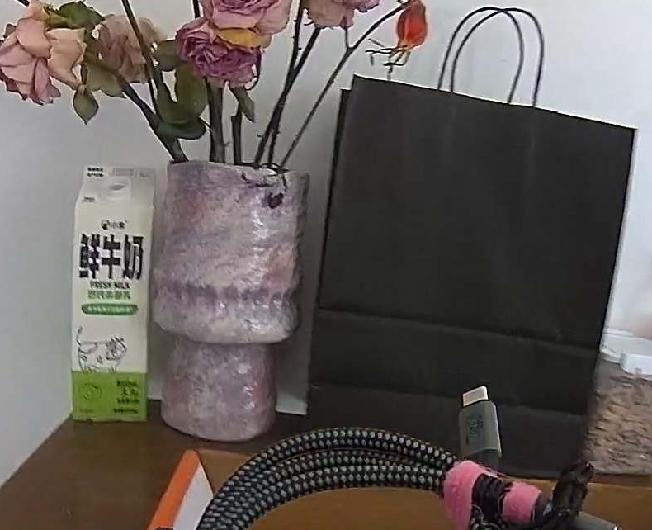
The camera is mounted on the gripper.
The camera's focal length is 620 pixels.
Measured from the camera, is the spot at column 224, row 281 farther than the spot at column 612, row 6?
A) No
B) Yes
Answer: A
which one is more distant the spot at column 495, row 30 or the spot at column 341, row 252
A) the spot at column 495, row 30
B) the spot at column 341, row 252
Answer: A
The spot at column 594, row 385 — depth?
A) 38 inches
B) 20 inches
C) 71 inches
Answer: B
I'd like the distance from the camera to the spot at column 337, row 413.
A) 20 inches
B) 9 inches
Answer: A
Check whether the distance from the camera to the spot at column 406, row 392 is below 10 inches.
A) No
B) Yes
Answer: A
